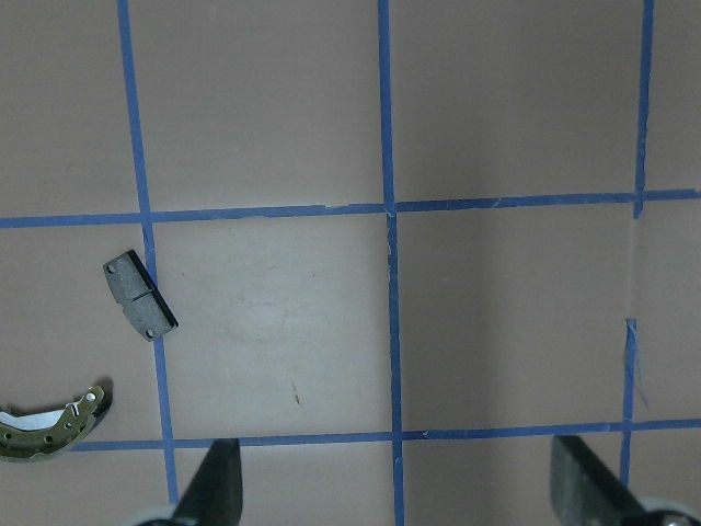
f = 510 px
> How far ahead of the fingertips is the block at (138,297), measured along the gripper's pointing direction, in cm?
34.0 cm
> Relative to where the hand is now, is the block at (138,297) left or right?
left
